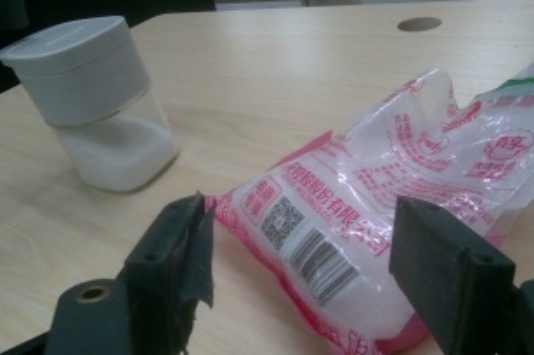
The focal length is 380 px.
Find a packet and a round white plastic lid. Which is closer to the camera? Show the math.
Packet: at (472, 158), depth ≈ 18.2 cm
Round white plastic lid: at (65, 45), depth ≈ 25.0 cm
Comparison: 18.2 < 25.0
Closer to the camera: packet
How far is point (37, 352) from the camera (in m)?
0.063
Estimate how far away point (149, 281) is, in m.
0.069
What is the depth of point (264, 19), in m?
0.591
